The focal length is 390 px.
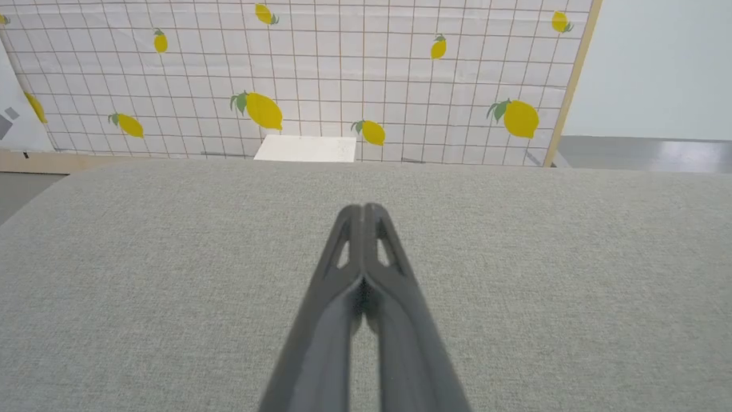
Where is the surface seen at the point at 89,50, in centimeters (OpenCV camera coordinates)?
(-59.9, -33.7, 79.2)

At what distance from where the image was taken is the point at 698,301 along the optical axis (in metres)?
0.259

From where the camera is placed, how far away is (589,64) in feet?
3.194

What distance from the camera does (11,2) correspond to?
72.9 centimetres

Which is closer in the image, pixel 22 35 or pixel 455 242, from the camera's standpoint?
pixel 455 242

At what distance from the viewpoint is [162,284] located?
26.2cm

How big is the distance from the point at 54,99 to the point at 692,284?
1.168 m

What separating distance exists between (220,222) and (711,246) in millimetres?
388

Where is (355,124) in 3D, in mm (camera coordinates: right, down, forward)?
(-25, -190, 891)

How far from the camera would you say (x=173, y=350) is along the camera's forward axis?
8.72 inches

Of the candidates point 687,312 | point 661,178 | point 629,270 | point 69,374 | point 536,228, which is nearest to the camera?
point 69,374

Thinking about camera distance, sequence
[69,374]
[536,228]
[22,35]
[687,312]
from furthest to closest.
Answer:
[22,35]
[536,228]
[687,312]
[69,374]

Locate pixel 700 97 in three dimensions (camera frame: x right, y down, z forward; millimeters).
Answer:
(874, -284, 1017)

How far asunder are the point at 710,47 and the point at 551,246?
3.402 feet

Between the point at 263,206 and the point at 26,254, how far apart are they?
190 mm

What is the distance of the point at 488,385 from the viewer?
0.210 metres

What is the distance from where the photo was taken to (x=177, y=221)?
0.320 m

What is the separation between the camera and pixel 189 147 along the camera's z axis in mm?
938

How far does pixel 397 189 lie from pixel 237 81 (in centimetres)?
61.8

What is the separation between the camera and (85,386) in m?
0.204

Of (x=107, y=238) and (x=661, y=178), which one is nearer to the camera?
(x=107, y=238)

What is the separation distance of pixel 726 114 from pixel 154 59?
4.747 feet

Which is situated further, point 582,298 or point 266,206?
point 266,206
